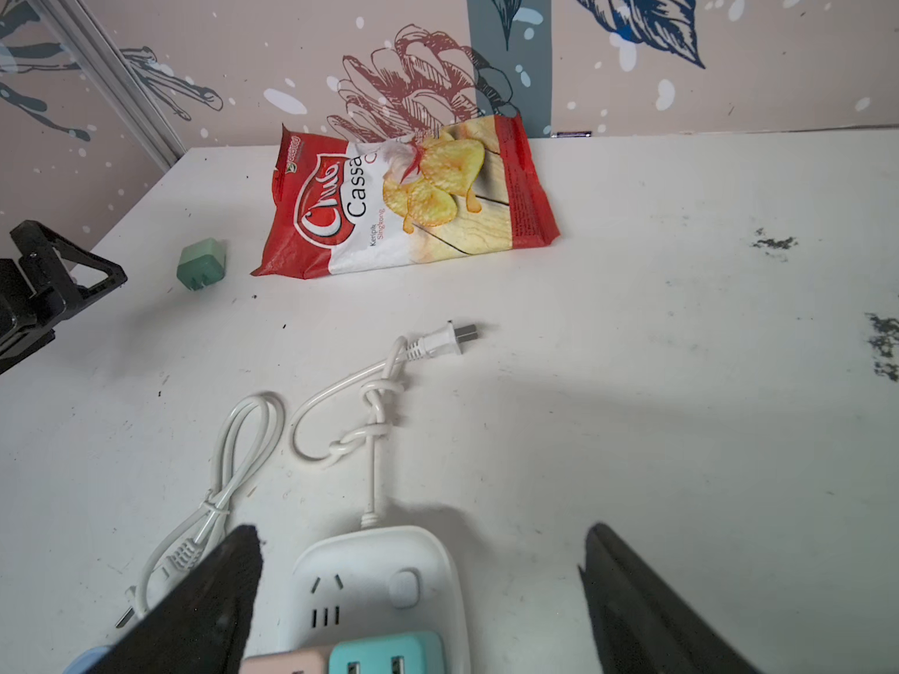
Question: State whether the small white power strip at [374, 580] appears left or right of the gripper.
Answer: Looks like left.

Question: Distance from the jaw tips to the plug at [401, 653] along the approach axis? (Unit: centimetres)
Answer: 2.2 centimetres.

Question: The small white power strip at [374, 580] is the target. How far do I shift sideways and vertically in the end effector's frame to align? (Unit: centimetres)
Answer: Move the gripper 2.4 centimetres left and 12.6 centimetres down.

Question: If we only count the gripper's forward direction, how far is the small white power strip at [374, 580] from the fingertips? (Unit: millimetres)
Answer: Approximately 68 millimetres.

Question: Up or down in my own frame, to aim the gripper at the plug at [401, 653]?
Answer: In the end effector's frame, the vertical direction toward the plug at [401, 653] is down.

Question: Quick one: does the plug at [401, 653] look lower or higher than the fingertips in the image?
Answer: The plug at [401, 653] is lower in the image.

